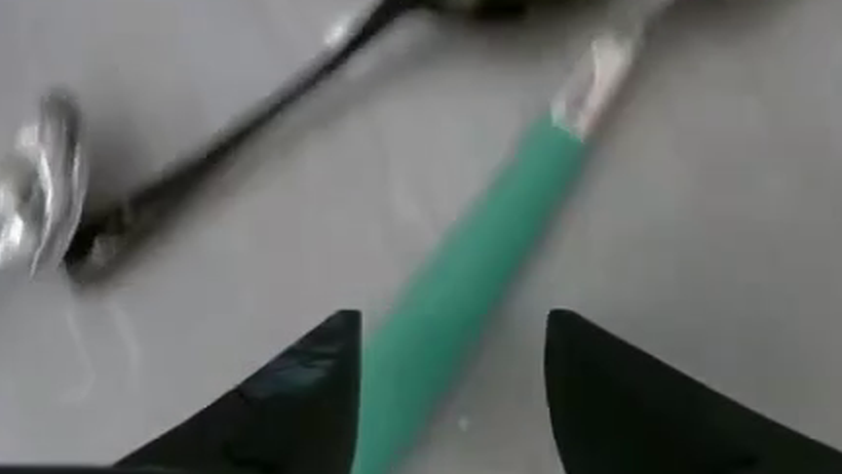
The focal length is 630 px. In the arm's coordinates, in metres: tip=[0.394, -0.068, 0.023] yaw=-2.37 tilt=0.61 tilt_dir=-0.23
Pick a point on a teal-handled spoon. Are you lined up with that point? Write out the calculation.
Teal-handled spoon: pixel (457, 301)
Going straight down, the gripper lands at: (488, 341)
Offset right in the picture ≈ -0.004 m
Offset up in the picture ≈ 0.008 m
Picture right, in the arm's axes = (cos(yaw), sin(yaw)) = (cos(-2.37), sin(-2.37)) = (-0.717, -0.697)
Picture up, in the arm's axes = (-sin(yaw), cos(yaw)) = (0.697, -0.717)
Move = offset right × picture right + offset up × picture up = -0.004 × (-0.717, -0.697) + 0.008 × (0.697, -0.717) = (0.008, -0.003) m
Target = tip + move = (0.394, -0.068) + (0.008, -0.003) = (0.402, -0.071) m
Length of the move = √(0.008² + (-0.003)²) = 0.009 m
Lined up (within 0.02 m)? 0.009 < 0.02, so yes
